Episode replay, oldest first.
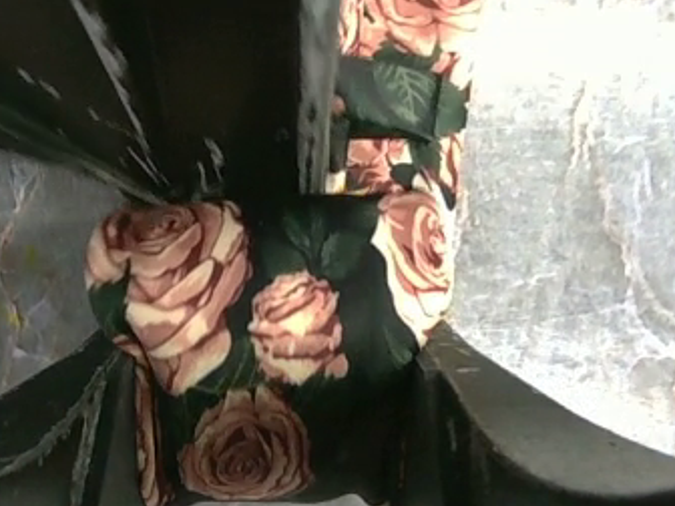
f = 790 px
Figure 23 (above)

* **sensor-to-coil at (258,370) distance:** 110 mm
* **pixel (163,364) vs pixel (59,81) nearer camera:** pixel (59,81)
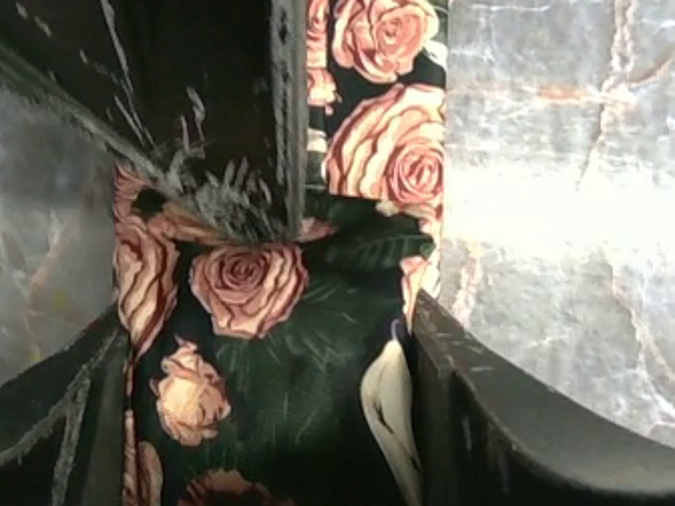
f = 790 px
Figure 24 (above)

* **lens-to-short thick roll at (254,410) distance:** 119 mm
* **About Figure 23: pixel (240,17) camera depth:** 73 mm
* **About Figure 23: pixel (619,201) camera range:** 161 mm
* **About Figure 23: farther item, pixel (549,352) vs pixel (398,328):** pixel (549,352)
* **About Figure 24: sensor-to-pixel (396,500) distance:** 120 mm
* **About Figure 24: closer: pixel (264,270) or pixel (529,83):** pixel (264,270)
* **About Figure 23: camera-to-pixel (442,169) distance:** 121 mm
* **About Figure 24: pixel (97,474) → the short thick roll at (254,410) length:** 30 mm
